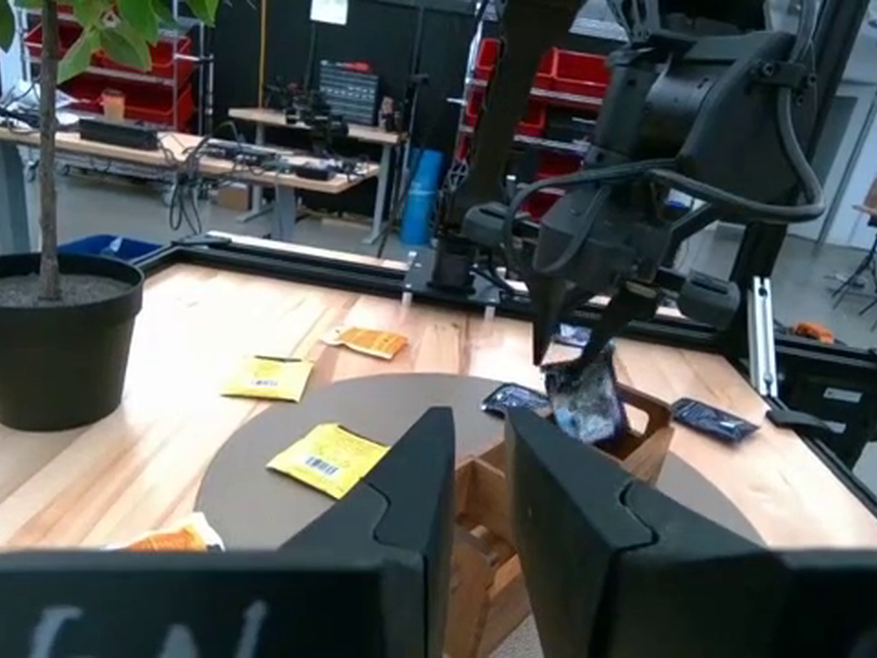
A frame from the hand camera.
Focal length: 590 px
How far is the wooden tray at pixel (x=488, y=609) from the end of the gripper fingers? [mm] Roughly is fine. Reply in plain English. The separation between the fingertips and the wooden tray measures 190 mm.
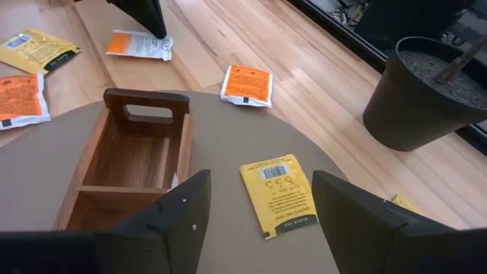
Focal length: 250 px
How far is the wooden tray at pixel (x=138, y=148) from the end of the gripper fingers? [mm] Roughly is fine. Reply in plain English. The separation between the fingertips and the wooden tray measures 170 mm.
